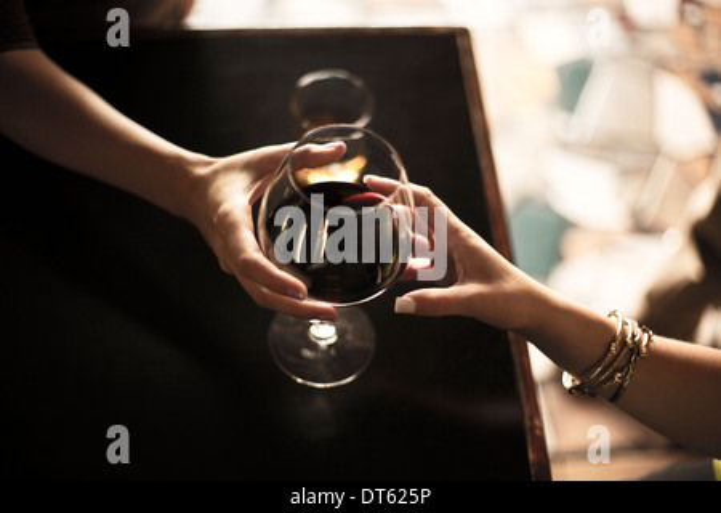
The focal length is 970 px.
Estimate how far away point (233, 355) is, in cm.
69.4
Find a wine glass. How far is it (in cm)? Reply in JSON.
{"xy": [335, 247], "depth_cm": 61.2}
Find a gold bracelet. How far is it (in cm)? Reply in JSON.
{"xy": [612, 363], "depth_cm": 68.7}
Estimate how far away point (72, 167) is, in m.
0.754
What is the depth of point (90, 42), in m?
0.828
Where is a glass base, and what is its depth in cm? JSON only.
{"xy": [322, 347], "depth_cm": 72.0}
